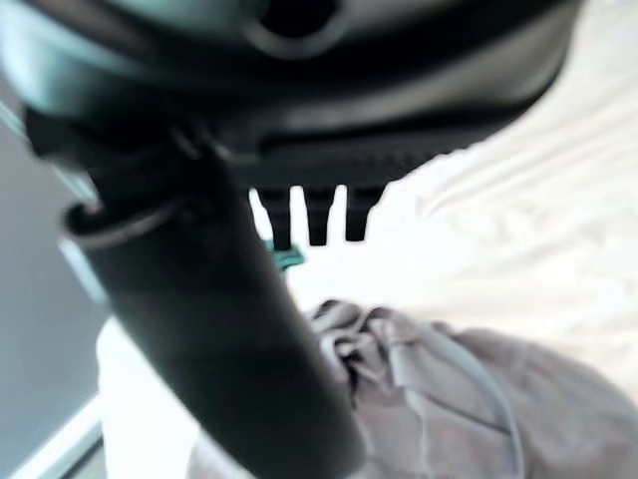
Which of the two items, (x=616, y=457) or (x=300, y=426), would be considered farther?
(x=616, y=457)

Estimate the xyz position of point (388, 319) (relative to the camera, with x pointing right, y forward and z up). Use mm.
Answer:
(60, 258, -60)

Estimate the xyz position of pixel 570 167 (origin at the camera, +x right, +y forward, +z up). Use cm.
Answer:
(32.7, 38.8, 10.7)

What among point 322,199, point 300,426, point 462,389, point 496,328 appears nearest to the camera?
point 300,426

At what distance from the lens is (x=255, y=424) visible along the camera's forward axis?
2.54 inches

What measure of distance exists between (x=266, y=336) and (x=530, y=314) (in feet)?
1.003

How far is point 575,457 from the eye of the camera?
0.503ft

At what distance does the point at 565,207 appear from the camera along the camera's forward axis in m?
0.346

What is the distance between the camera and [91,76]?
4.7 cm

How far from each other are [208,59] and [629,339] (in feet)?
1.046

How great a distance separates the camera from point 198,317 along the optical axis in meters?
0.056

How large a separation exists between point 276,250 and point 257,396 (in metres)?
0.105

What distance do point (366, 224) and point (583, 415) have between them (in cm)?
16.2

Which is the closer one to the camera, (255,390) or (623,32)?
(255,390)

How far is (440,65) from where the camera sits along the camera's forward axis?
52 millimetres

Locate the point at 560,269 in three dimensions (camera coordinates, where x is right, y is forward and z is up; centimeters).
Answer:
(23.7, 29.4, -2.0)

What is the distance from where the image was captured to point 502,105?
62 mm

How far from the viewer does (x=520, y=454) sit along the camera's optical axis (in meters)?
0.162

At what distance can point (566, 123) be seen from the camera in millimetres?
461

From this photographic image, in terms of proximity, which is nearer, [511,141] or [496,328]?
[496,328]

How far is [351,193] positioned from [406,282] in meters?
0.327

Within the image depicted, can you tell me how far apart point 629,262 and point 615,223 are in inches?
2.21

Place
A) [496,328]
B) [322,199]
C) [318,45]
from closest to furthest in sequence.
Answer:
[318,45] → [322,199] → [496,328]
